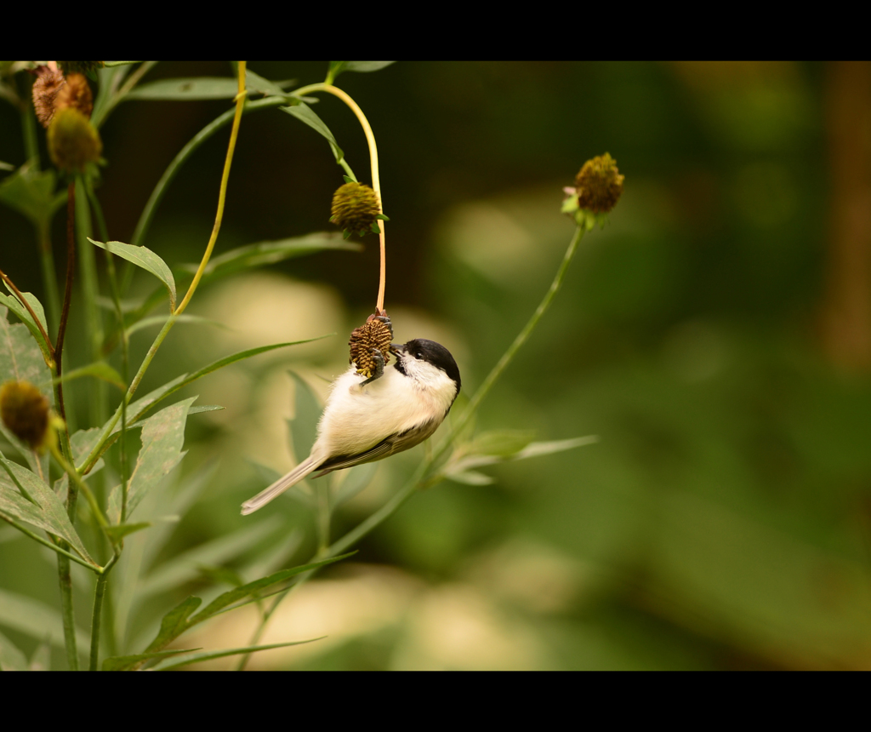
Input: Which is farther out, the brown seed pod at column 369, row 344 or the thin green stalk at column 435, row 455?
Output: the thin green stalk
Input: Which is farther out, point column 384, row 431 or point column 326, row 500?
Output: point column 326, row 500
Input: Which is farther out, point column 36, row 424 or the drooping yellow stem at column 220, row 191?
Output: the drooping yellow stem at column 220, row 191
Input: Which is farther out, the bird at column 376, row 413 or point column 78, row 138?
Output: the bird at column 376, row 413
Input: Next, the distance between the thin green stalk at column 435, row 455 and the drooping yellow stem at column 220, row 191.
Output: 0.205 m
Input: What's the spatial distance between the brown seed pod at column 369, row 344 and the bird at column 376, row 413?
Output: 0.030 m
